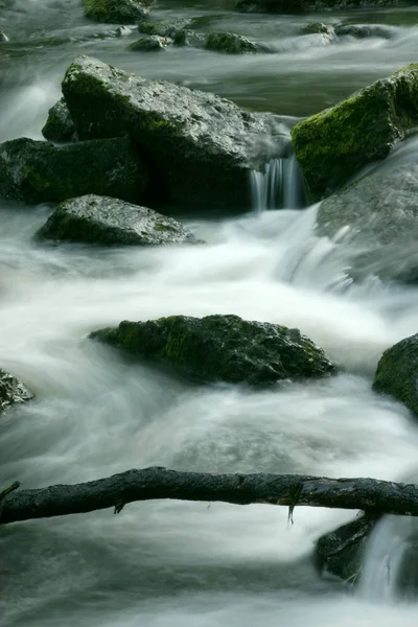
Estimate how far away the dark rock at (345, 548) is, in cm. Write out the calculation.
Edges: (365, 512), (341, 580)
Real span ≈ 29.2 cm
Span in pixels = √((365 - 341)² + (580 - 512)²) = 72 px
Focal length ≈ 920 px
Depth = focal length × real span / span in pixels = 920 × 29.2 / 72 = 373.1 cm
